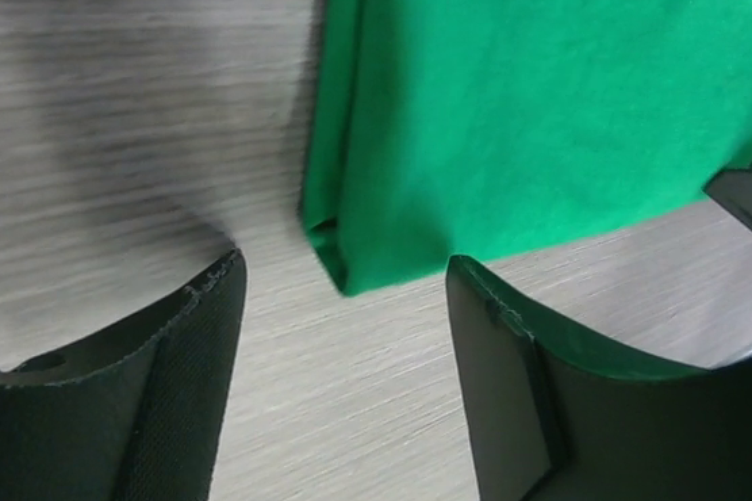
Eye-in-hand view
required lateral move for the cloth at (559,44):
right
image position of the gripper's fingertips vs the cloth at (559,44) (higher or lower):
lower
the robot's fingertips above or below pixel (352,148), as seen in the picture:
below
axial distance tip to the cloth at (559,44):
4.9 centimetres
